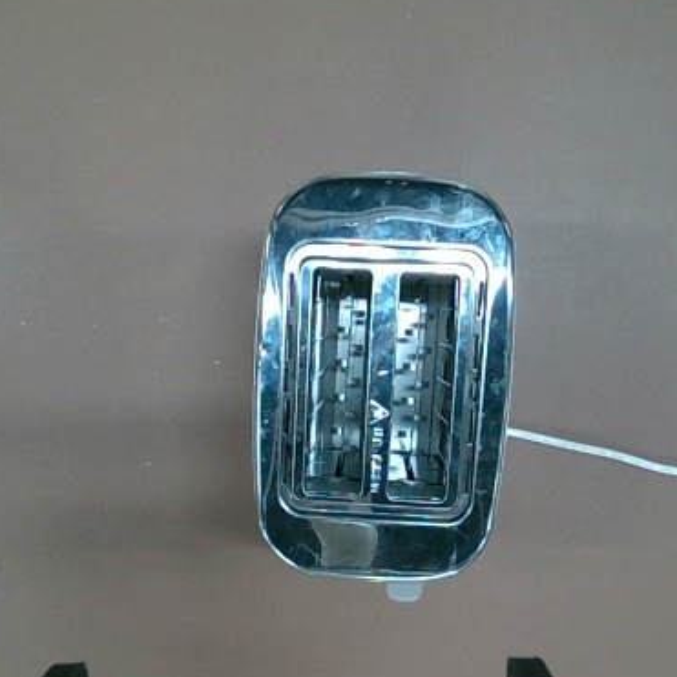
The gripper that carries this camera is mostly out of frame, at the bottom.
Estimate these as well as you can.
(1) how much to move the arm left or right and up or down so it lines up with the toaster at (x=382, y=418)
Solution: Correction is 1.4 inches to the right and 1.0 inches up.
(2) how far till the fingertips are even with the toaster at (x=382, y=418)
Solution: 10.8 inches along the approach axis.
